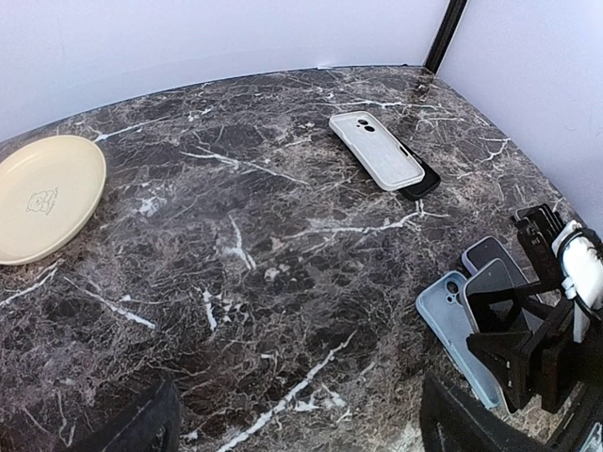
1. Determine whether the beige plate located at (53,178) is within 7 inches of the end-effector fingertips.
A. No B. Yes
A
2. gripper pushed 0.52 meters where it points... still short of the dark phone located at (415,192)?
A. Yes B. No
B
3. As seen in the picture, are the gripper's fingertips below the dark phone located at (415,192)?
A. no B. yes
B
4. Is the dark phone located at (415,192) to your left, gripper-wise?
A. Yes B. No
B
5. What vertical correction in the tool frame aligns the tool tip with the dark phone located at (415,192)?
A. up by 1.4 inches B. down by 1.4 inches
B
